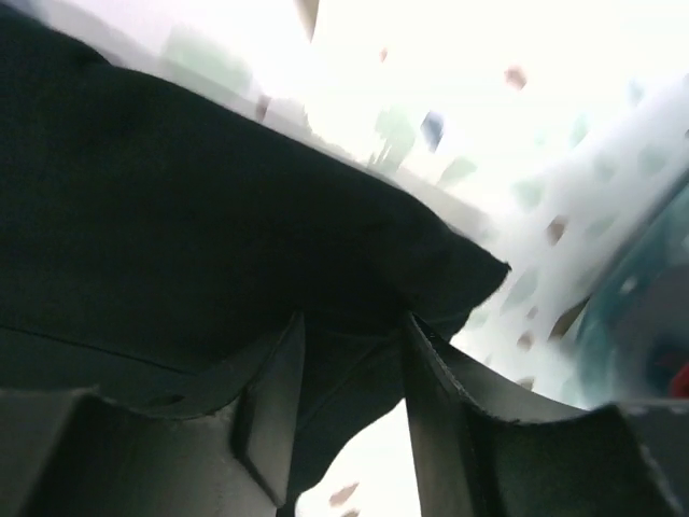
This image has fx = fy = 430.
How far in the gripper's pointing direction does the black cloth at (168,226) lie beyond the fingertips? 0.3in.
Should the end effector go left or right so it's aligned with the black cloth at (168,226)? Left.
